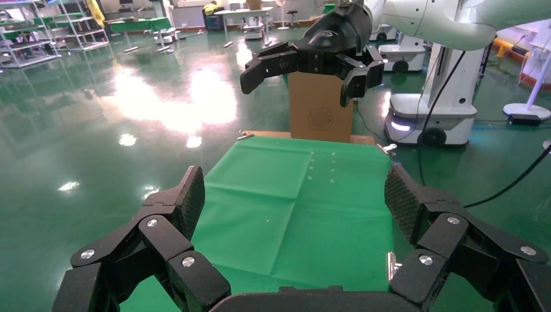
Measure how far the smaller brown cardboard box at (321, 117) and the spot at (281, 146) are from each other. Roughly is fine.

104cm

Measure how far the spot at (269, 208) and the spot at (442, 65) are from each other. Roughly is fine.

230cm

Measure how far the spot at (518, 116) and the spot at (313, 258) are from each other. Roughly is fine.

360cm

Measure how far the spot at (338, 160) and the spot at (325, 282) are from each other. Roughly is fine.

53cm

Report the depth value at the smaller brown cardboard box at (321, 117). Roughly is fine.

210cm

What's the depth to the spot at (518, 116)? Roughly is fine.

309cm

